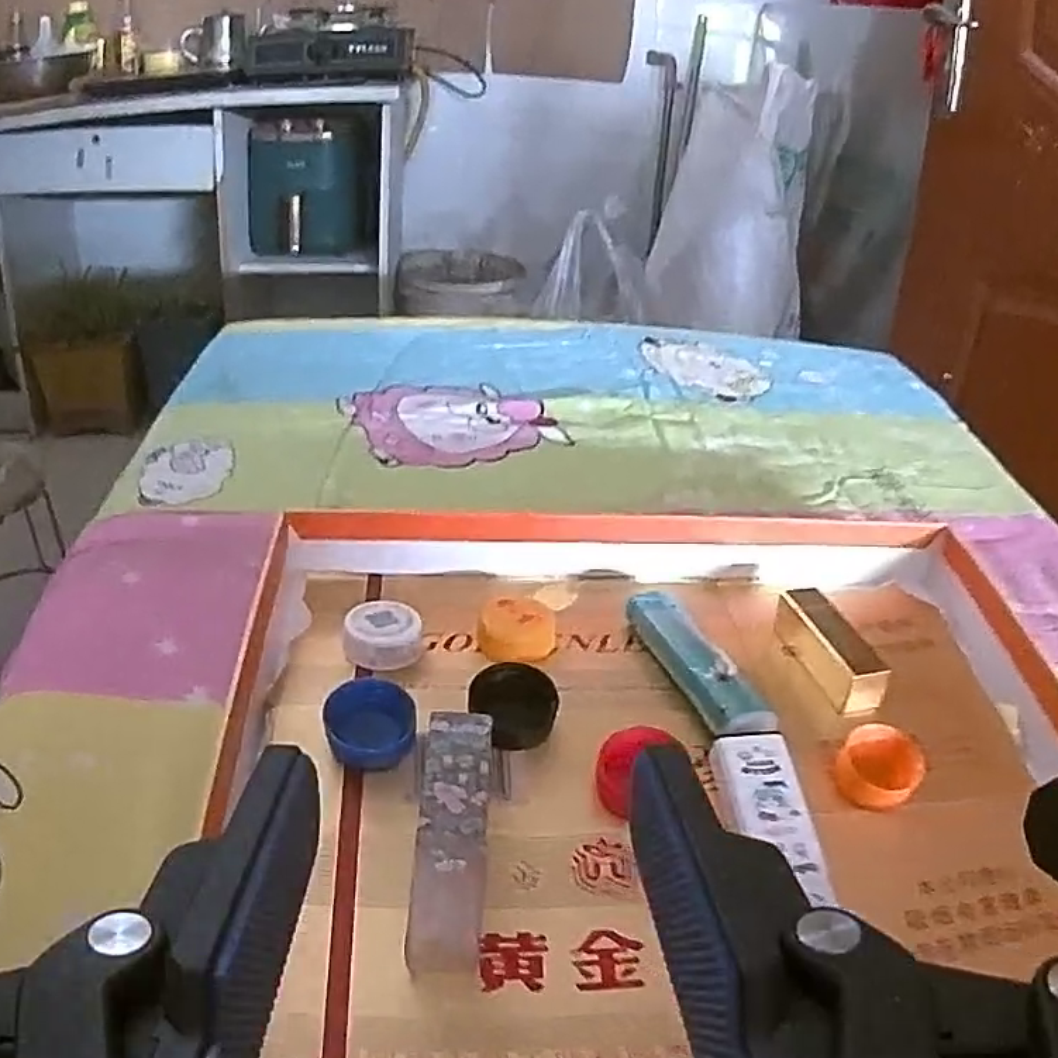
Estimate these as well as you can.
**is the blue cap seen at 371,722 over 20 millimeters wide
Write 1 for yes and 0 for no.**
1

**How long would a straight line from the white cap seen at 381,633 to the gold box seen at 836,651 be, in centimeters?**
17.0 centimeters or so.

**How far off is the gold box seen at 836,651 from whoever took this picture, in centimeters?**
The gold box seen at 836,651 sits about 30.3 centimeters away.

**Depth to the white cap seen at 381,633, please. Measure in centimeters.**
31.3 centimeters.

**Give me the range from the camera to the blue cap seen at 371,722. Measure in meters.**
I'd estimate 0.277 meters.

